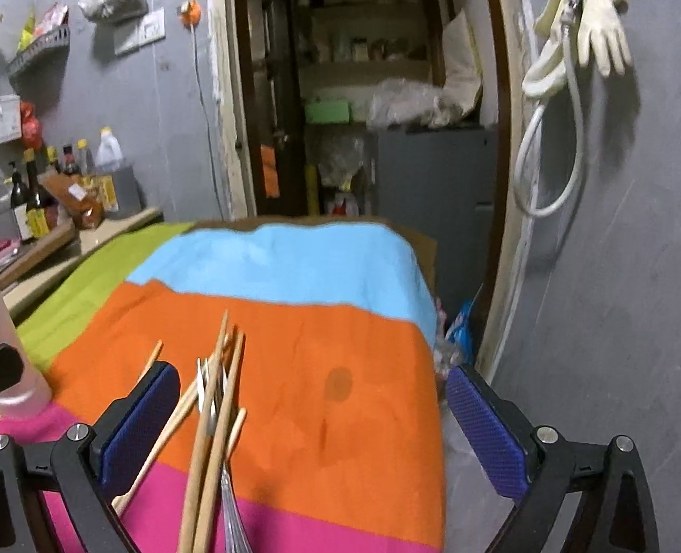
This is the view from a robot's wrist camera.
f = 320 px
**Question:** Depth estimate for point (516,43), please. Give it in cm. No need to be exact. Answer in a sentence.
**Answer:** The range from the camera to point (516,43) is 53 centimeters.

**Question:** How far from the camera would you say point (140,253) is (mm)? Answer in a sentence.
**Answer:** Point (140,253) has a depth from the camera of 428 millimeters.

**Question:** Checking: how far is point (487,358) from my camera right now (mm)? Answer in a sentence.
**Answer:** The distance between the lens and point (487,358) is 952 millimeters.

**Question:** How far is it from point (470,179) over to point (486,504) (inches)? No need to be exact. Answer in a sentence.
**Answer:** A straight line from point (470,179) to point (486,504) would be 41 inches long.

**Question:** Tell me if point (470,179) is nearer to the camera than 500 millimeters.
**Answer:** no

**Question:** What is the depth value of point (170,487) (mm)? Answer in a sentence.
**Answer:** Along the camera's viewing axis, point (170,487) is 144 millimeters out.

